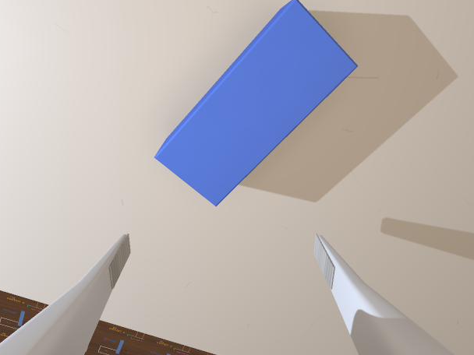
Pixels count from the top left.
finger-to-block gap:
9 centimetres.
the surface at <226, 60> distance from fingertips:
15 centimetres.
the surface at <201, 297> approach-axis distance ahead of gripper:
11 centimetres.
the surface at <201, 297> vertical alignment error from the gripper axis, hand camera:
Down 14 centimetres.
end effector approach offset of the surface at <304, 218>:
11 centimetres.
